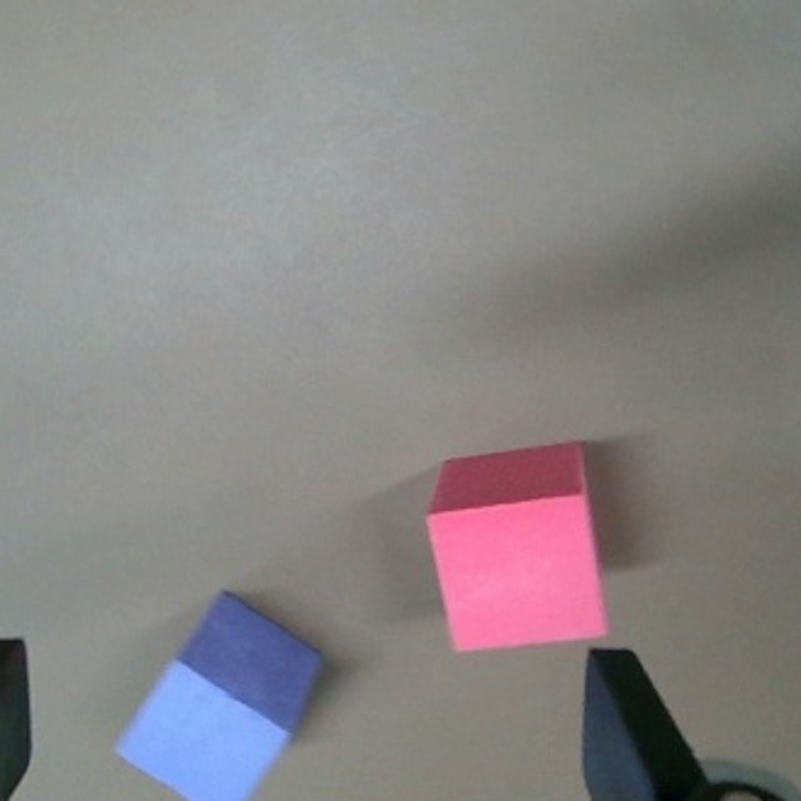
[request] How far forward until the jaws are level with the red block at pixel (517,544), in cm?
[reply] 19.2 cm
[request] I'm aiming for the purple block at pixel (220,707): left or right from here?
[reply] left
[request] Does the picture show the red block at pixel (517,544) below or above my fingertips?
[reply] above
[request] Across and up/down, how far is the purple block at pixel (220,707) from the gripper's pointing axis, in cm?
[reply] 5.3 cm left, then 11.5 cm down
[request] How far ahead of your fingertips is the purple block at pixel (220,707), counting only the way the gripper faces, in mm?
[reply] 228 mm
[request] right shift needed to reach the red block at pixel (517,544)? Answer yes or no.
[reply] yes
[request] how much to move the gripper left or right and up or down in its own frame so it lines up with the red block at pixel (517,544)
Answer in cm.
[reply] 6.7 cm right, then 3.2 cm down
